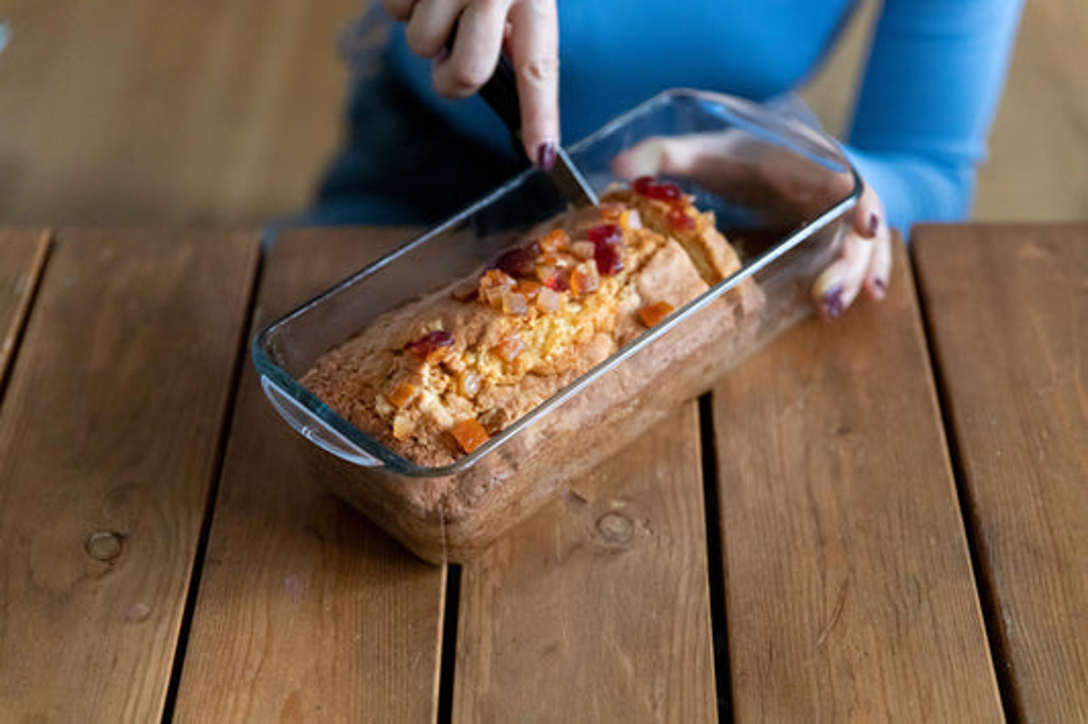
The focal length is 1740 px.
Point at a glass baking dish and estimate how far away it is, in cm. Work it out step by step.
Pixel: (619, 392)
Edge pixels: (321, 474), (844, 156)
Apparent span = sqrt((844 - 321)^2 + (474 - 156)^2) = 612 px
Physical span: about 25.5 cm
Distance = focal length * physical span / apparent span = 1740 * 25.5 / 612 = 72.5 cm
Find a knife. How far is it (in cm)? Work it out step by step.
Pixel: (511, 117)
Edge pixels: (454, 29), (588, 204)
Apparent span = sqrt((588 - 454)^2 + (204 - 29)^2) = 220 px
Physical span: about 9.6 cm
Distance = focal length * physical span / apparent span = 1740 * 9.6 / 220 = 75.9 cm
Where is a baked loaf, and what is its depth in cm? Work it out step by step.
Pixel: (523, 323)
Edge pixels: (343, 417), (711, 221)
Apparent span = sqrt((711 - 343)^2 + (417 - 221)^2) = 417 px
Physical span: about 16.6 cm
Distance = focal length * physical span / apparent span = 1740 * 16.6 / 417 = 69.3 cm
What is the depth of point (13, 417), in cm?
73.9
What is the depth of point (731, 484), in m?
0.71
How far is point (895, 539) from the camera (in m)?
0.69
